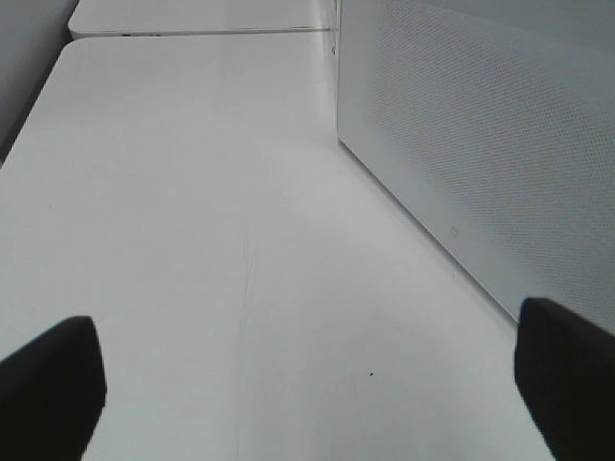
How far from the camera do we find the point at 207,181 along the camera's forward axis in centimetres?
51.7

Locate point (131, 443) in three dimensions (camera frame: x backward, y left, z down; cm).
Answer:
(-36.0, 11.7, 14.1)

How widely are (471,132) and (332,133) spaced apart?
22.0 cm

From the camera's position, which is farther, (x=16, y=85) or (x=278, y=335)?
(x=16, y=85)

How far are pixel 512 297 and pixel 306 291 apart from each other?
158 mm

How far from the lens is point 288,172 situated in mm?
523

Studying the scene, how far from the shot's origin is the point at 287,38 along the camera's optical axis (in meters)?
0.68

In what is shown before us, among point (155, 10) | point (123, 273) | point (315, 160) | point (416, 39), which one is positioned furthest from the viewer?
point (155, 10)

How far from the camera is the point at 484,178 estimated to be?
0.37 m

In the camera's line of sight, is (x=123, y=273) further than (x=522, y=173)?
Yes

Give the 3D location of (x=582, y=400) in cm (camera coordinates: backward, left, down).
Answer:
(-9.7, -5.0, 3.1)

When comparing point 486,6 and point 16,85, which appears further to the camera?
point 16,85

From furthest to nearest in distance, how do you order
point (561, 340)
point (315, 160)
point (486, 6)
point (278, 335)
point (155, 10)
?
1. point (155, 10)
2. point (315, 160)
3. point (278, 335)
4. point (486, 6)
5. point (561, 340)

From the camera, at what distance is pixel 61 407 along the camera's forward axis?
0.10 metres

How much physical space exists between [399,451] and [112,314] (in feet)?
0.79

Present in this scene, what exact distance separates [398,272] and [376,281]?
0.069 ft

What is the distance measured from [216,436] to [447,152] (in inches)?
10.16

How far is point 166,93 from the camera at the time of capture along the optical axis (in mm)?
612

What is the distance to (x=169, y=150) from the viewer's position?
0.55m

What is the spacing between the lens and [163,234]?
47.6 cm

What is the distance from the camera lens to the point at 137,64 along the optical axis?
653 millimetres

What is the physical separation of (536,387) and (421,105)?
312 millimetres

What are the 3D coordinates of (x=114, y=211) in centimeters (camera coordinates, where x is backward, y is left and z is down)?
(-49.6, 18.0, -1.8)
